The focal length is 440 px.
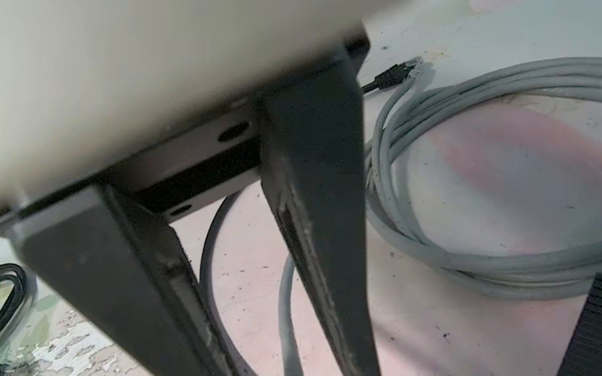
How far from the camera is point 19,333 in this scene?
0.335 metres

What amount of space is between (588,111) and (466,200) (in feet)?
0.342

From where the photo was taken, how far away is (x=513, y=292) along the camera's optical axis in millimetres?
231

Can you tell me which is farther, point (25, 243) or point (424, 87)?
point (424, 87)

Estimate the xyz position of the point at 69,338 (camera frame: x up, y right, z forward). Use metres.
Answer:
(-0.106, -0.173, 0.313)

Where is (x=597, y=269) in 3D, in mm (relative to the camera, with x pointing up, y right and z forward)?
(-40, 149, 226)

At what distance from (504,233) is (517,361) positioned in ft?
0.247

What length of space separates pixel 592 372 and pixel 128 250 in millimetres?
178

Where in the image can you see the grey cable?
[292, 371]

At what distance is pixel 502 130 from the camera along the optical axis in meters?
0.321

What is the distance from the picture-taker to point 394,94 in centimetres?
39.0

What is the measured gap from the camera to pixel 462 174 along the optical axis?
0.993 feet

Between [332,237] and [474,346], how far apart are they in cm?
16.4

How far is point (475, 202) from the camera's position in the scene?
11.09 inches

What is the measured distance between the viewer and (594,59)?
334 millimetres

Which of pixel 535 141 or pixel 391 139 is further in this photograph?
pixel 391 139

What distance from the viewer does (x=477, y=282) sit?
242 mm

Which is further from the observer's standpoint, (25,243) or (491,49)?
(491,49)
